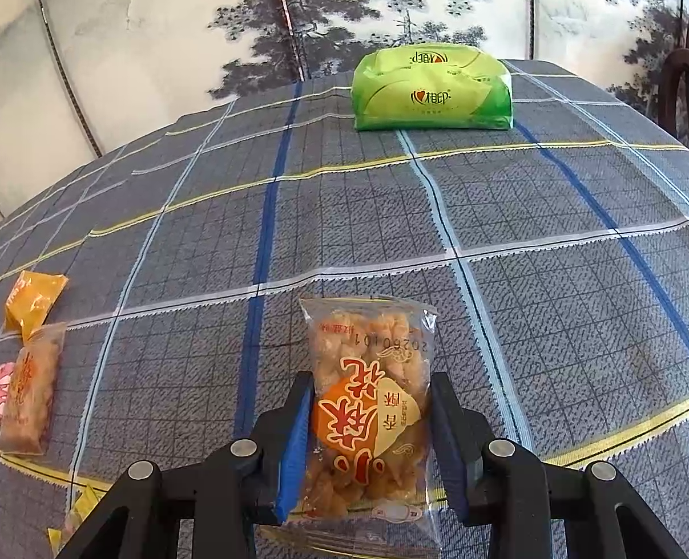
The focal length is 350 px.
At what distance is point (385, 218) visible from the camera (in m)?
0.20

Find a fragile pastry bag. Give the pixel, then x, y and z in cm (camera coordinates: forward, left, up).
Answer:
(369,405), at (10.4, -0.7, -3.9)

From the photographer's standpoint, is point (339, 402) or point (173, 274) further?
point (173, 274)

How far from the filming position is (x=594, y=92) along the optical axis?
0.32 metres

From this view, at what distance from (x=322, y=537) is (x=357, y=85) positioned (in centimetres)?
30.1

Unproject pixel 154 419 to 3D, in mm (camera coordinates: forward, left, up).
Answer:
(138, 91, -64)

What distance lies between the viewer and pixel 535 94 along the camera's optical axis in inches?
12.48

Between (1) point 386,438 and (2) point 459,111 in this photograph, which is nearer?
(1) point 386,438

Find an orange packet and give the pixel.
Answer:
(35, 300)

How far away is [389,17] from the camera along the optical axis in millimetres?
510

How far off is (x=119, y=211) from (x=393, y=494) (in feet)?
1.14

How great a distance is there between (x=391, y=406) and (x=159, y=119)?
2.448 ft

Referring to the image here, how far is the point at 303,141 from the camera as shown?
30.1 cm

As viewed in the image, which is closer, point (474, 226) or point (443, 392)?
point (443, 392)

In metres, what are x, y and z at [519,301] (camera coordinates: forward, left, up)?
(0.145, -0.079, -0.010)

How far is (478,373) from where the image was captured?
12.7 cm

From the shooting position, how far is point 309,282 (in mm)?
177

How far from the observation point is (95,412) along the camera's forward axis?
147 millimetres

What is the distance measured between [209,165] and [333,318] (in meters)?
0.26
